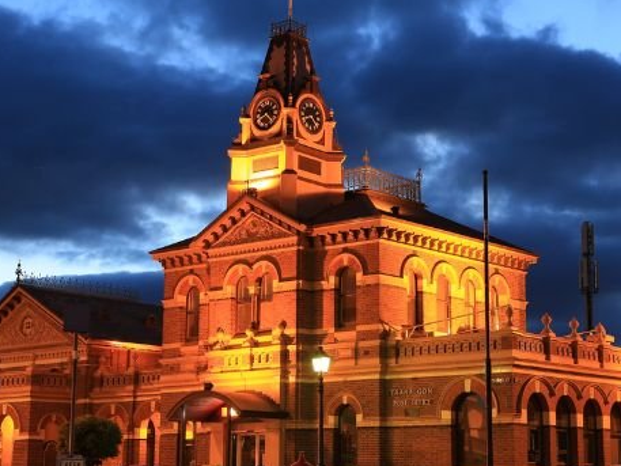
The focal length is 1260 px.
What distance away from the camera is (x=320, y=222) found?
51.0 meters

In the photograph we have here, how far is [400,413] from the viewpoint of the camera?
45941 millimetres

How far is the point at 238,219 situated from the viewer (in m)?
53.1

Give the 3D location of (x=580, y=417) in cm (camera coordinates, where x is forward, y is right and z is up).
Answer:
(4509, 976, -667)

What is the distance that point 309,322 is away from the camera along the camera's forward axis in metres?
50.1

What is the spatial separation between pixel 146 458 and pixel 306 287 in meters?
13.3

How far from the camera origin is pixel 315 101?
56.0 metres

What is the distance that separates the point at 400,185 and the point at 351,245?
7629 millimetres

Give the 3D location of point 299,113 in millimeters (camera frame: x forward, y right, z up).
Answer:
(55018, -470, 5213)

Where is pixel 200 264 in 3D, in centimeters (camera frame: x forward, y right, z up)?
(5601, -487, -139)

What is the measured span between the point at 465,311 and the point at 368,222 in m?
6.83

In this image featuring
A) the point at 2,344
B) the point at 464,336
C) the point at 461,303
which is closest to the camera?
the point at 464,336

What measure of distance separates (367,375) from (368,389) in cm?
52

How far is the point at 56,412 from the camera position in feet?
196

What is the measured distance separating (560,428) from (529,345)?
3697 mm

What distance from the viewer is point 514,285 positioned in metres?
55.6

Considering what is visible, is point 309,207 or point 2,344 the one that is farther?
point 2,344

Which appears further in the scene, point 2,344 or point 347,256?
point 2,344

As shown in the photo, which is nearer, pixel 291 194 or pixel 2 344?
pixel 291 194

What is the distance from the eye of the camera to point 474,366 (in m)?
43.7

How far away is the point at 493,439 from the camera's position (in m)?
42.8

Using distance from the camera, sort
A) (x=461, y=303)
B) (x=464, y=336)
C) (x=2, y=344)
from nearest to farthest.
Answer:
(x=464, y=336), (x=461, y=303), (x=2, y=344)

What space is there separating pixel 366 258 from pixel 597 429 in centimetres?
1092
